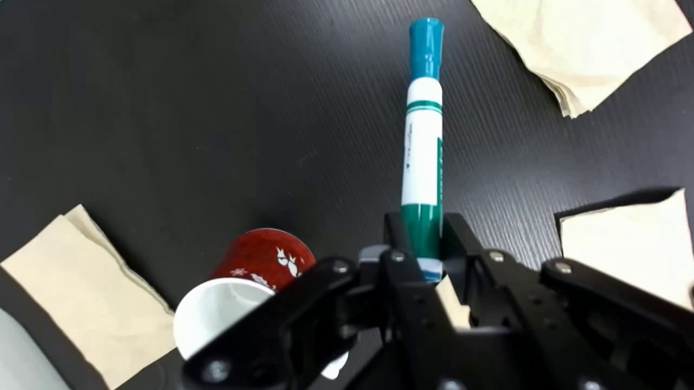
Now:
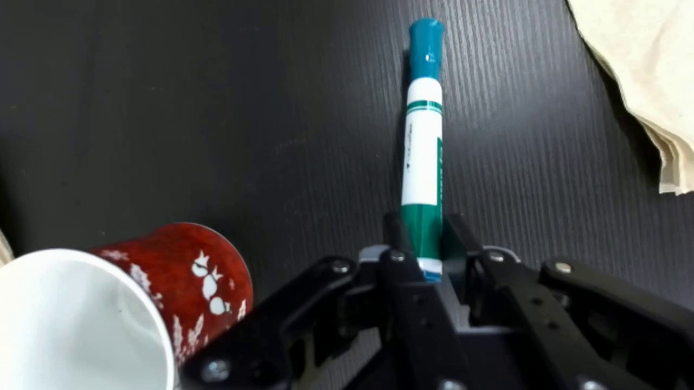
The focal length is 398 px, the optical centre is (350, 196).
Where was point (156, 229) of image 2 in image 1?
[237, 240]
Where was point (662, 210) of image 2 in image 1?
[567, 126]
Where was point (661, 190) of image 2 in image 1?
[564, 115]
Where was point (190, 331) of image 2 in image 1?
hidden
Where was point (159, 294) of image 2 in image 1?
[274, 286]
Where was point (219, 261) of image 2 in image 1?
[289, 249]
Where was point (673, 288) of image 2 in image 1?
[585, 174]
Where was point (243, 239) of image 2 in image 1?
[297, 228]
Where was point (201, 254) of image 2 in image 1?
[278, 249]
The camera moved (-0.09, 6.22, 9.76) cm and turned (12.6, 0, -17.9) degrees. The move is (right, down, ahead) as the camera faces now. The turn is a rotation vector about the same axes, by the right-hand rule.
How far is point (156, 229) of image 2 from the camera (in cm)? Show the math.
Match in image 1: (237, 240)
Lens distortion: small
Corrected for the turn = (237, 240) rotated by (-12.6, 0, 17.9) degrees = (210, 291)
Parallax in y = 291 - 229 = 62 px
Pixels from centre = 291 - 196 = 95 px
Depth = (focal length * move down - pixels from centre * move ahead) / parallax = (398 * 6.22 - 95 * 9.76) / 62 = (2475.56 - 927.2) / 62 = 1548.36 / 62 = 25.0 cm
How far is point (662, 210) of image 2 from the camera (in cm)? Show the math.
Match in image 1: (567, 126)
Lens distortion: small
Corrected for the turn = (567, 126) rotated by (-12.6, 0, 17.9) degrees = (565, 283)
Parallax in x = 565 - 662 = -97 px
Pixels from centre = 565 - 350 = 215 px
Depth = (focal length * move right - pixels from centre * move ahead) / parallax = (398 * (-0.09) - 215 * 9.76) / (-97) = (-35.82 - 2098.4) / (-97) = -2134.22 / (-97) = 22.0 cm
